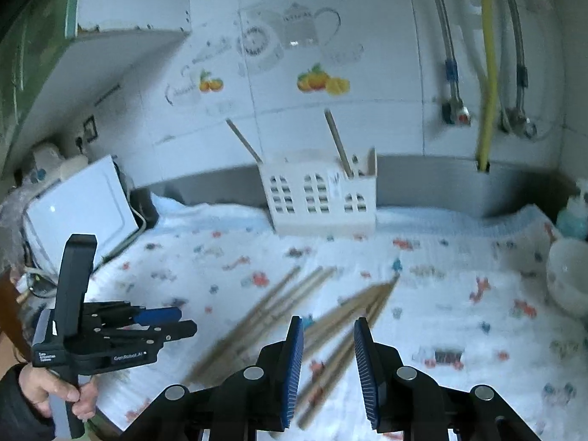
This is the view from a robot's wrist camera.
Would you say the white utensil holder at <311, 195> is wider than 37 cm? Answer yes or no. -> No.
How far is the patterned cloth at <469, 314> from the white utensil holder at <311, 195>? -> ~29.6 cm.
how far away is the white utensil holder at <311, 195> from the camera in this shot -> ~41.7 cm.
